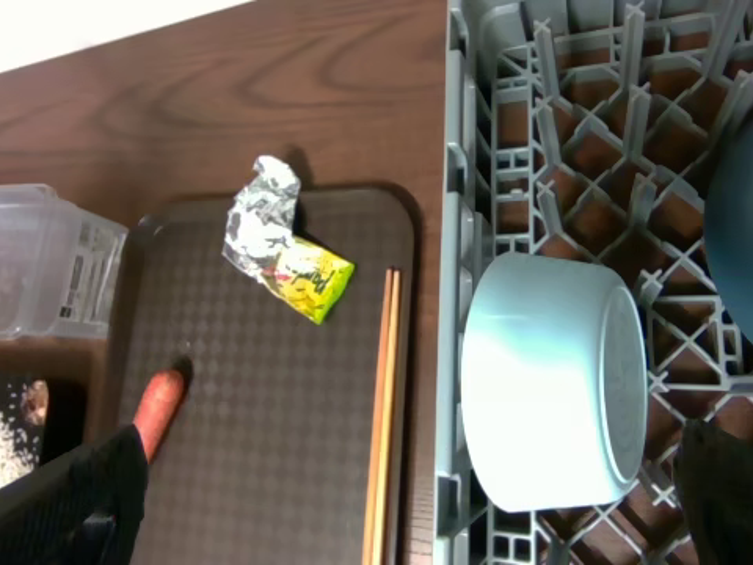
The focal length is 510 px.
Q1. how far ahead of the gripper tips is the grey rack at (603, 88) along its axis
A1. about 33.0 cm

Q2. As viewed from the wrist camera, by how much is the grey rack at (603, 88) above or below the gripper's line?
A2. up by 4.4 cm

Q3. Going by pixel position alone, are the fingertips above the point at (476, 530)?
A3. yes

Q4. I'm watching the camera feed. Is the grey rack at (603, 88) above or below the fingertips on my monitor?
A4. above

